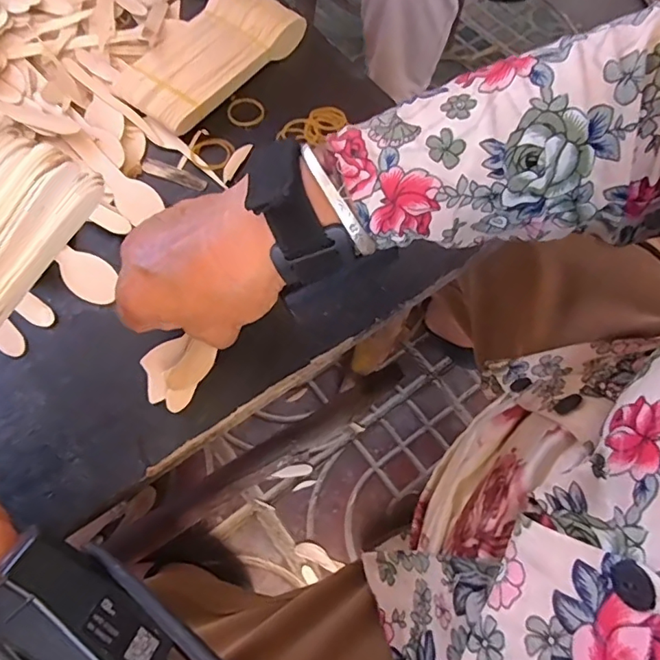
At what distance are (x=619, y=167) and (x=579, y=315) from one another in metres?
0.198

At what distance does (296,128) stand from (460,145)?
0.235 m

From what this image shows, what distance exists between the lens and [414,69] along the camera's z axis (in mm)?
700

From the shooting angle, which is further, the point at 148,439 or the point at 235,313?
the point at 148,439

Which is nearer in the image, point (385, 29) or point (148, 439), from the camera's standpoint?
point (148, 439)

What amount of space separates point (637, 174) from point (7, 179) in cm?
25.9

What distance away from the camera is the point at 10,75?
41.3cm

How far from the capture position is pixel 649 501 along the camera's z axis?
0.610 ft

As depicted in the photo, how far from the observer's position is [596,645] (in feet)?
0.570

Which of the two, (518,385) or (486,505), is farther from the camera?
(518,385)

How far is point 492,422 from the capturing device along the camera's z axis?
1.113ft

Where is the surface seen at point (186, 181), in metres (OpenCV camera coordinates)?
(-0.108, -0.112, 0.390)

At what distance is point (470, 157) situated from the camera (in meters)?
0.216

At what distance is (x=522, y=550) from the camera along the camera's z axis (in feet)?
0.672

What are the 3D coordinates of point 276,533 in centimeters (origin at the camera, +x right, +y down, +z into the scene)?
(-7.2, 27.0, 68.8)

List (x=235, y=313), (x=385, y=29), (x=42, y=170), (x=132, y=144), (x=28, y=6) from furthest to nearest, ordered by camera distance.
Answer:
1. (x=385, y=29)
2. (x=28, y=6)
3. (x=132, y=144)
4. (x=235, y=313)
5. (x=42, y=170)

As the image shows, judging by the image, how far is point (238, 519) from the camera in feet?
2.267

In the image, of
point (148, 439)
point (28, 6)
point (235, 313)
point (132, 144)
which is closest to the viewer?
point (235, 313)

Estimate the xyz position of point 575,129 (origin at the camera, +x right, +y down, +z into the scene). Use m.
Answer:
(0.100, -0.082, 0.211)

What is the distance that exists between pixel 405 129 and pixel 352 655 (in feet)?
0.918

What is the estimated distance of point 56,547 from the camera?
0.584 ft

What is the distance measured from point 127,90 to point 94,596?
0.377 meters

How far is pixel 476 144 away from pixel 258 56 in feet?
0.963
